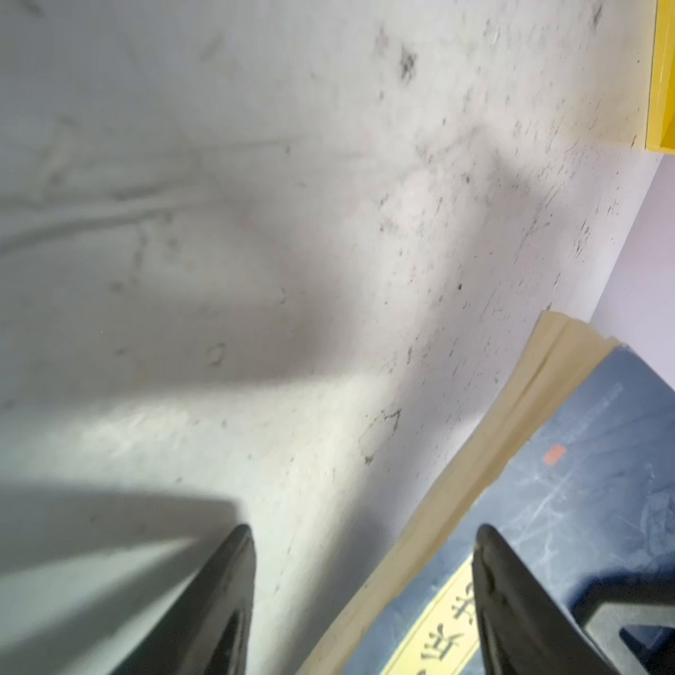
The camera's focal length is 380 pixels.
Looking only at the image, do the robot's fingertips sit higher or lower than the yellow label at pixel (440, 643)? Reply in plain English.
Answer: The robot's fingertips are higher in the image.
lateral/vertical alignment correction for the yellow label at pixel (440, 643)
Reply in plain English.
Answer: It needs 2.5 centimetres to the right and 5.8 centimetres down.
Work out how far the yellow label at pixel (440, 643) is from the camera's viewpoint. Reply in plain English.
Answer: 12.9 centimetres.
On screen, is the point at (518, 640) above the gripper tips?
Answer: No.
